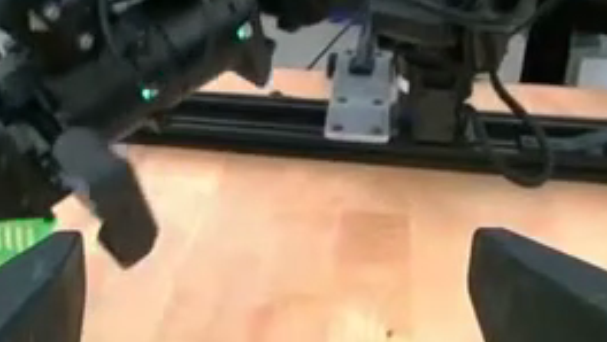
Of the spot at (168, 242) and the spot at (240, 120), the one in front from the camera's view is the spot at (168, 242).
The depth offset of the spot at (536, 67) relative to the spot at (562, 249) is 12.6 inches.
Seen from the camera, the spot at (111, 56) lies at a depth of 12.6 inches.
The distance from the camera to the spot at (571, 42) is 32.0 inches.
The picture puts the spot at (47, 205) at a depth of 12.9 inches.
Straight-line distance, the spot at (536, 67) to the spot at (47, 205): 24.8 inches.
